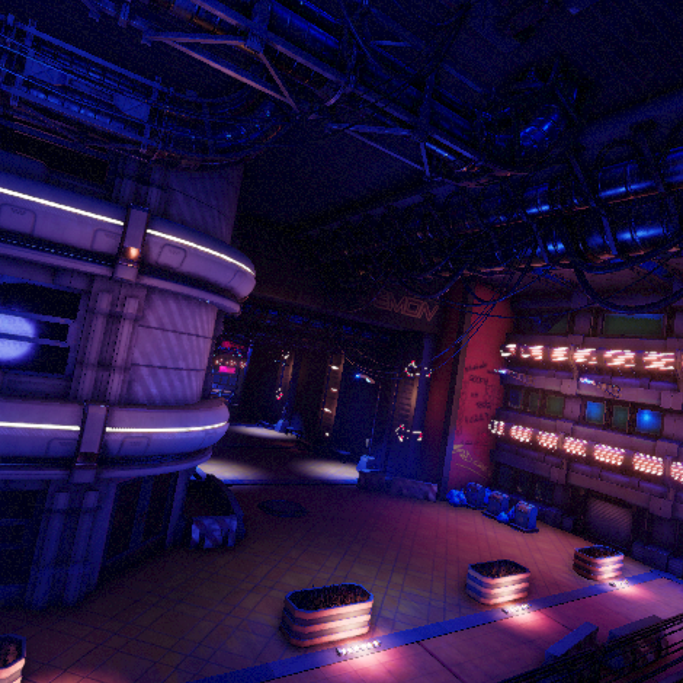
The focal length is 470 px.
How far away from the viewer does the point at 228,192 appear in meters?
14.2

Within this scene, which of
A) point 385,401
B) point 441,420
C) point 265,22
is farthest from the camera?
point 385,401

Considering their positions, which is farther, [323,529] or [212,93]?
[323,529]

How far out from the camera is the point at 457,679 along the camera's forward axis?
34.4ft

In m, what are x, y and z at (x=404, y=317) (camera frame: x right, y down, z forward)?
(3.69, -1.39, 26.49)

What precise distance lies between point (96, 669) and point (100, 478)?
12.8 feet

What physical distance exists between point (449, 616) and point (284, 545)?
6137 mm

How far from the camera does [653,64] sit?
25.8 ft

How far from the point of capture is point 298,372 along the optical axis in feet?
140

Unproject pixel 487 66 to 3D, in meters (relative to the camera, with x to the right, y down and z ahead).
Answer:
(2.86, -5.36, 8.75)

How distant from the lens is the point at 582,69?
327 inches

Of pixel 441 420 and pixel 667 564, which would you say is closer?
pixel 667 564

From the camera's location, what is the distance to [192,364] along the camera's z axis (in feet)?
45.1

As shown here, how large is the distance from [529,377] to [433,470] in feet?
25.4

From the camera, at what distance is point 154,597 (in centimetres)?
1222

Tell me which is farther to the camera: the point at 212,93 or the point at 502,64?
the point at 212,93

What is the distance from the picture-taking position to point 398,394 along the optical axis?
96.2 feet

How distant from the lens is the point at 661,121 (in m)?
8.75

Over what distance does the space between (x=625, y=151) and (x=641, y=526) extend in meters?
18.3

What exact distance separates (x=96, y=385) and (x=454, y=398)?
19.1m

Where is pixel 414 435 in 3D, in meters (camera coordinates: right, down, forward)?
(4.44, 5.57, 27.59)

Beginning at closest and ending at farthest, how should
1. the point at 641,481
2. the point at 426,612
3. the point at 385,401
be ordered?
the point at 426,612 < the point at 641,481 < the point at 385,401

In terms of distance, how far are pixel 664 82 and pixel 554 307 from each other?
18975 mm
